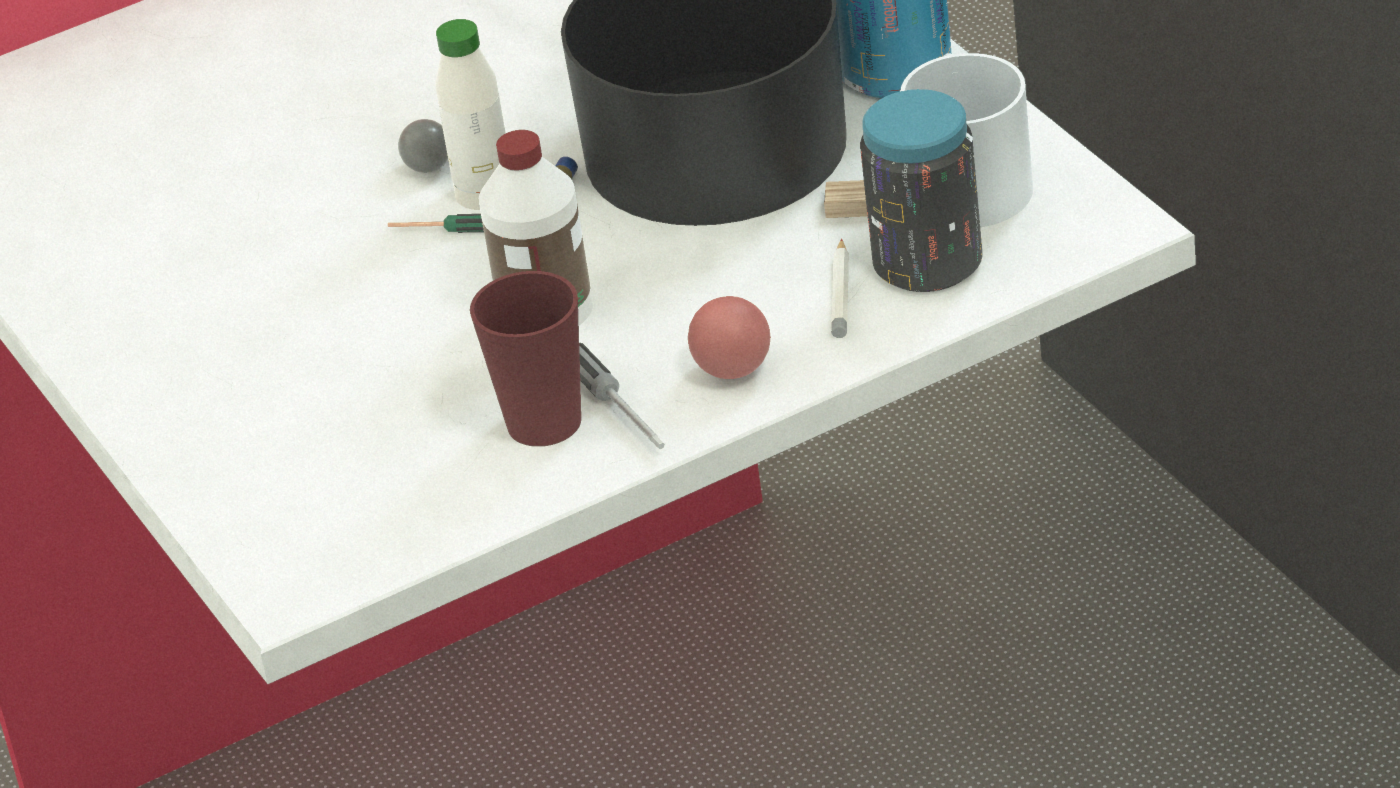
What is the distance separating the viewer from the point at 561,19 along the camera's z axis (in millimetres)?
3268

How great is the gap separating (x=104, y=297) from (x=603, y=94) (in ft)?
1.288

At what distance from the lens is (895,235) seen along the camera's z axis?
291.0 centimetres

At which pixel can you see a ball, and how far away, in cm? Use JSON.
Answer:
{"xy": [423, 146], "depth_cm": 309.7}

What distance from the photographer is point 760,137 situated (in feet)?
9.818

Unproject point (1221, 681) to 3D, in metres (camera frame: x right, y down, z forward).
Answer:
(0.461, 0.254, 3.724)

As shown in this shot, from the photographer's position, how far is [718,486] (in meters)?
3.951

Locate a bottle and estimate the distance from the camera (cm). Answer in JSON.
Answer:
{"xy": [467, 109], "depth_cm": 302.4}

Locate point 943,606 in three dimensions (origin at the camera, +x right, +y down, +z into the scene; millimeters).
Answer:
(222, 194, 3844)

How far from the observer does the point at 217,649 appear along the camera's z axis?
3.741 m

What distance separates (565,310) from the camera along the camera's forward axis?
2.837 meters

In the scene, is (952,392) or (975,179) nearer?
(975,179)

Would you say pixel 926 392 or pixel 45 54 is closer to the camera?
pixel 45 54

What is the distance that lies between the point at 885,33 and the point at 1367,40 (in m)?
0.456

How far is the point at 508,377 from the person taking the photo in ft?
9.226

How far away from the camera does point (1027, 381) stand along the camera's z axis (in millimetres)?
4089

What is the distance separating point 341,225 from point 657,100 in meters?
0.273

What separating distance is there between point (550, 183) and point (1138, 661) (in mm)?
1065
